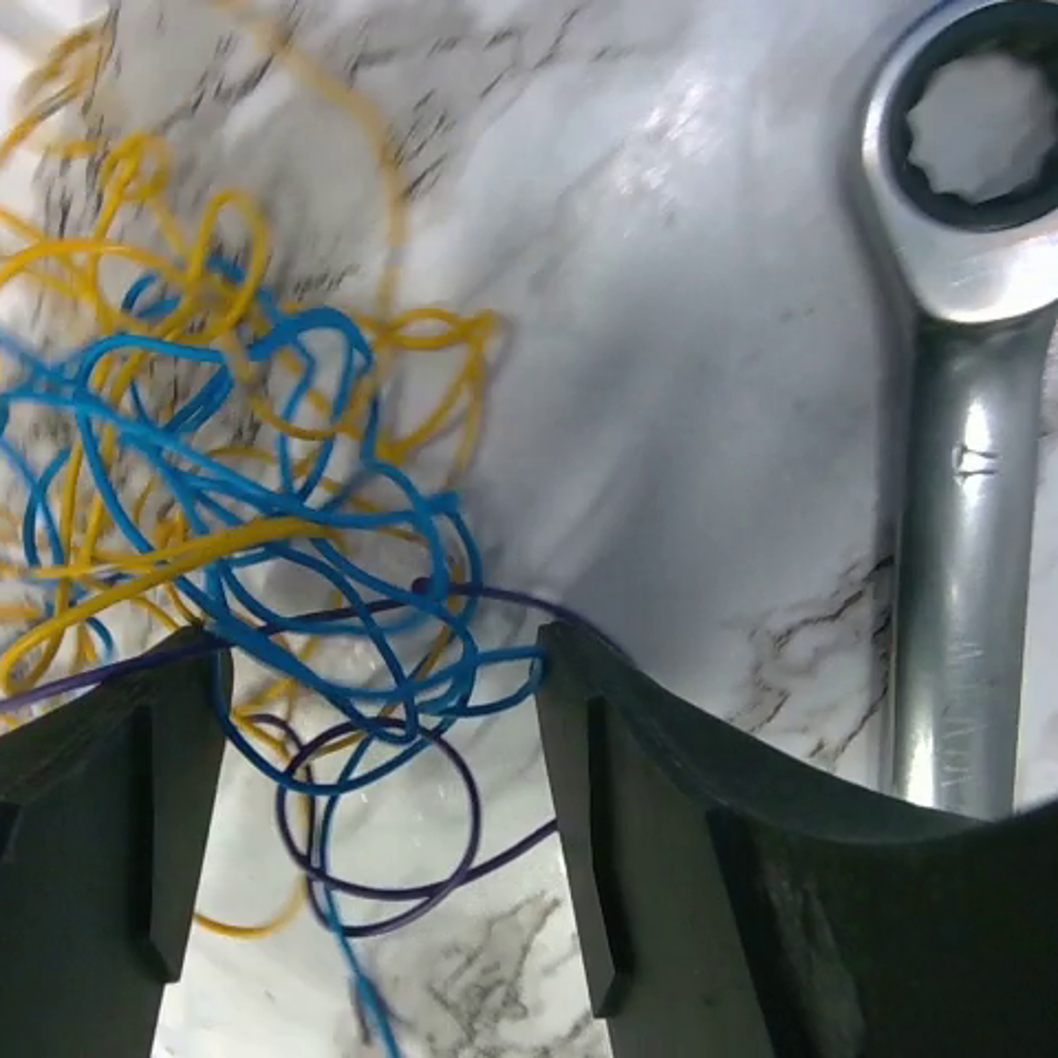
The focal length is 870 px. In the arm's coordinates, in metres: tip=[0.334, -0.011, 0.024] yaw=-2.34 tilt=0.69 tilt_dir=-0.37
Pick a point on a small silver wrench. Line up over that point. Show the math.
Small silver wrench: at (988, 270)
Going straight down, the gripper lands at: (403, 626)
Gap right in the picture ~ 0.084 m
Gap up in the picture ~ 0.060 m
Picture right, in the arm's axes = (cos(yaw), sin(yaw)) = (cos(-2.34), sin(-2.34)) = (-0.696, -0.718)
Picture up, in the arm's axes = (-sin(yaw), cos(yaw)) = (0.718, -0.696)
Move = gap right * picture right + gap up * picture up = 0.084 * (-0.696, -0.718) + 0.060 * (0.718, -0.696) = (-0.015, -0.102) m
New position = tip + move = (0.334, -0.011) + (-0.015, -0.102) = (0.319, -0.113) m
Distance to move = sqrt((-0.015)**2 + (-0.102)**2) = 0.103 m
Lined up before the move (within 0.02 m)? 0.103 >= 0.02, so no
